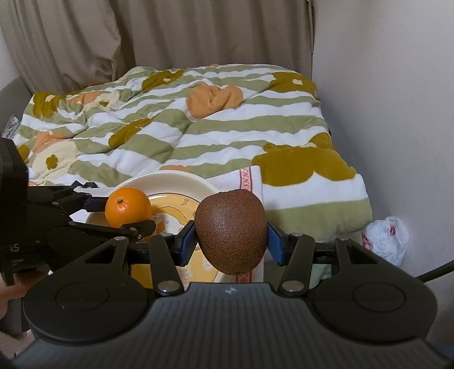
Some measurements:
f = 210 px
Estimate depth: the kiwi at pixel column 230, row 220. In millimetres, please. 123 millimetres
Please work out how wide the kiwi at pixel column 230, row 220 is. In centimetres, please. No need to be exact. 4 centimetres
